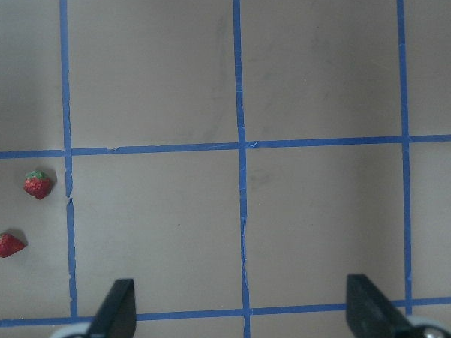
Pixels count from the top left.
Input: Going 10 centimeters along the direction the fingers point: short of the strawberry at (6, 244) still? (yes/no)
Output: Yes.
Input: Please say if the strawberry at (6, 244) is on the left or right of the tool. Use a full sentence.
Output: Horizontally, the strawberry at (6, 244) is offset from the gripper to the left.
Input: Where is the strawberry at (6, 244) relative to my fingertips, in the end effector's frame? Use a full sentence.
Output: It's 28.8 centimeters left, 8.7 centimeters down and 29.0 centimeters forward in the gripper's frame.
